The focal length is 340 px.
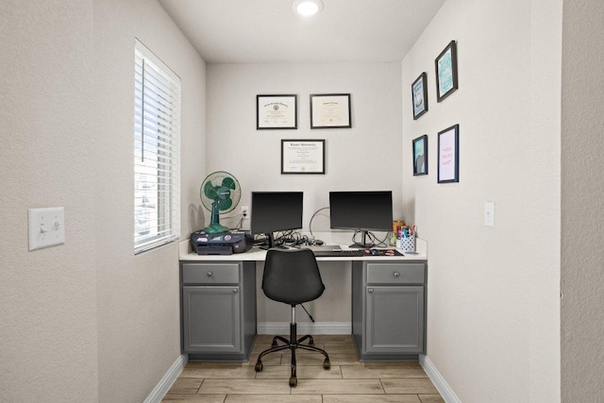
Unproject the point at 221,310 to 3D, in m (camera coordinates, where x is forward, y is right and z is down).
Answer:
(2.49, -0.60, 0.81)

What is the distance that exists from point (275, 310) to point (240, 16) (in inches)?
96.7

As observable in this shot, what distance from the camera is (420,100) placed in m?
2.58

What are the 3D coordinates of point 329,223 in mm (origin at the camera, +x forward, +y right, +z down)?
(3119, 259, 202)

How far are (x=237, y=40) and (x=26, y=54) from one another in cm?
205

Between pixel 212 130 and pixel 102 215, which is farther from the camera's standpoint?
pixel 212 130

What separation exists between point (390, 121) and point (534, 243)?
2.23 meters

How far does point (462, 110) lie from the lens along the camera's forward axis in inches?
74.6

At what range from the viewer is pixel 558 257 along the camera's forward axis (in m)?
0.99

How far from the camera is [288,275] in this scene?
2340 mm

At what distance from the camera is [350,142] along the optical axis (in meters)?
3.14

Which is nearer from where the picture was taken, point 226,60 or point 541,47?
point 541,47

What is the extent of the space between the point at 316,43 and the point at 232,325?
2299 mm

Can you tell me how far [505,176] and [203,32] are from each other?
2282 mm

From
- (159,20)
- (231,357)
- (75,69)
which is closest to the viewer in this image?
(75,69)

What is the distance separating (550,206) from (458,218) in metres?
0.96

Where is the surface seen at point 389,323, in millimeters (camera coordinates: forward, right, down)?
(2494, 648, 904)

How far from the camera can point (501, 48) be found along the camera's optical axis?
1493 mm

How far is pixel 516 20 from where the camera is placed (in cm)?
138

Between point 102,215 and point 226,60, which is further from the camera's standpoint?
point 226,60

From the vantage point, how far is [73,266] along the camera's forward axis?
3.31 feet

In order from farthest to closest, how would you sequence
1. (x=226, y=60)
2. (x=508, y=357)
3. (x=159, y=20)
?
(x=226, y=60)
(x=159, y=20)
(x=508, y=357)

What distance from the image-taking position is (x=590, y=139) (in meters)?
0.98
